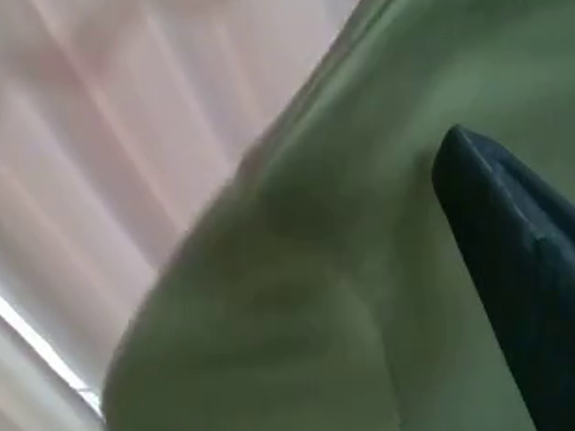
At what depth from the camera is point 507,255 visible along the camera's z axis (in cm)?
13.9

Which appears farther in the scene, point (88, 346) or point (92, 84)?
point (88, 346)

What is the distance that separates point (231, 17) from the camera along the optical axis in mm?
787

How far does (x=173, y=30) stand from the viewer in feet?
2.421

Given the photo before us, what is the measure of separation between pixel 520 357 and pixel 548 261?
0.88 inches

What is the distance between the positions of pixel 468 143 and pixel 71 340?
83.4 cm

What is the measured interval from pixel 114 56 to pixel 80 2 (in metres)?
0.080

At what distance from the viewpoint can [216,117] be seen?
853mm

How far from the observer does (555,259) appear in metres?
0.124

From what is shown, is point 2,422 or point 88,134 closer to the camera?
point 88,134

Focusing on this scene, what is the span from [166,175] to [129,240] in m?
0.108

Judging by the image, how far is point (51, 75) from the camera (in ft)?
2.193

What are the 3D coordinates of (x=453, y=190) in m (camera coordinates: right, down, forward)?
(0.040, -0.007, 0.162)

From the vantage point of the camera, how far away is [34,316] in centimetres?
80.8

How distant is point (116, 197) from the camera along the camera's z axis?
0.788m

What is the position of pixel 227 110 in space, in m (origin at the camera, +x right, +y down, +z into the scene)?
(-0.087, -0.150, 0.858)

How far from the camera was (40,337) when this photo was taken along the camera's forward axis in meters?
0.832

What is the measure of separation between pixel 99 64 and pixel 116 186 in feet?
0.543

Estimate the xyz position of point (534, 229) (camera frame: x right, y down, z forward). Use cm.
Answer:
(4.7, 0.2, 13.0)

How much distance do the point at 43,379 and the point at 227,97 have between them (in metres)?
0.499
